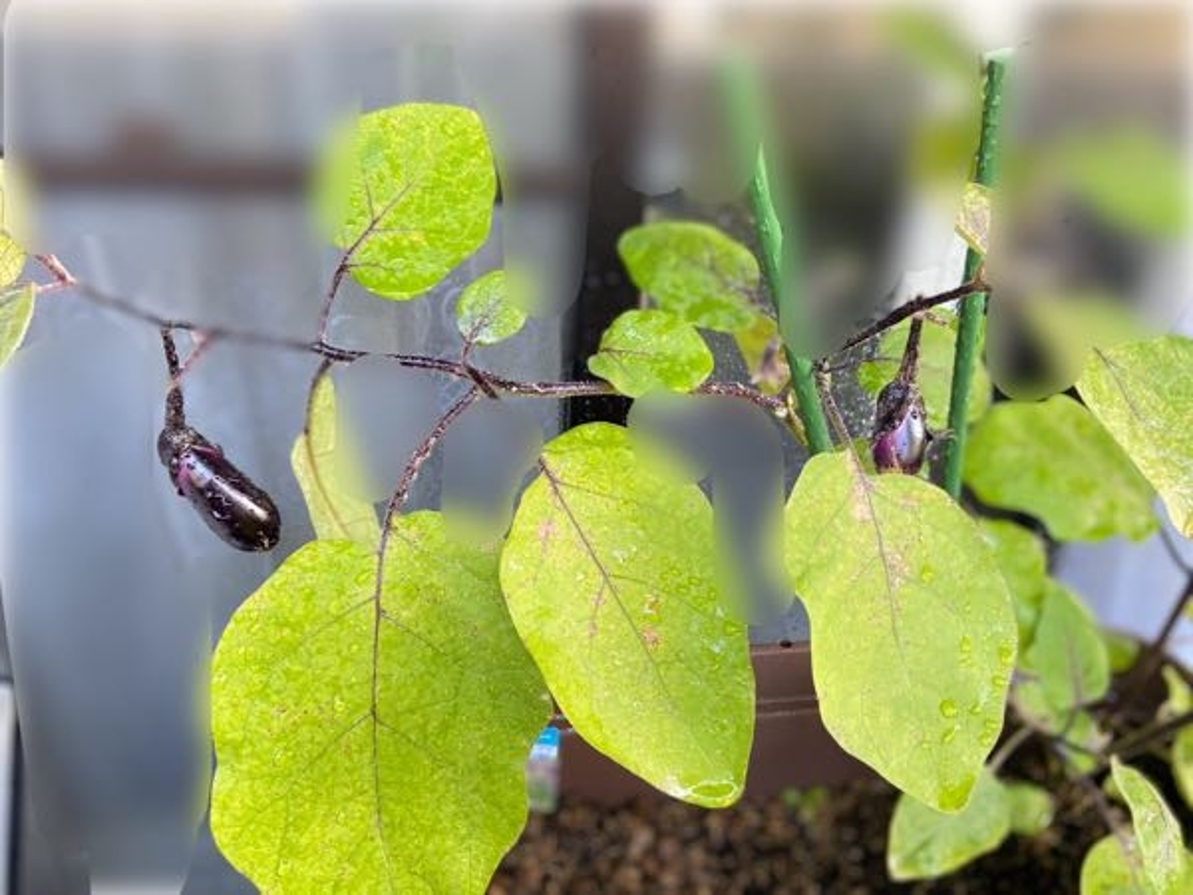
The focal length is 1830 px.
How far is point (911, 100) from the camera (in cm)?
76.5
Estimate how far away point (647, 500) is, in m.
0.669
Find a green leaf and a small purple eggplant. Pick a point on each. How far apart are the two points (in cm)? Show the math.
Green leaf: at (633, 615), depth ≈ 65.3 cm
Small purple eggplant: at (213, 476), depth ≈ 67.1 cm
Difference across the image ≈ 16.1 cm
Depth difference = 67.1 - 65.3 = 1.8 cm
Distance = sqrt(difference across the image^2 + depth difference^2) = sqrt(16.1^2 + 1.8^2) = 16.2 cm
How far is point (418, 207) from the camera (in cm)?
67.1
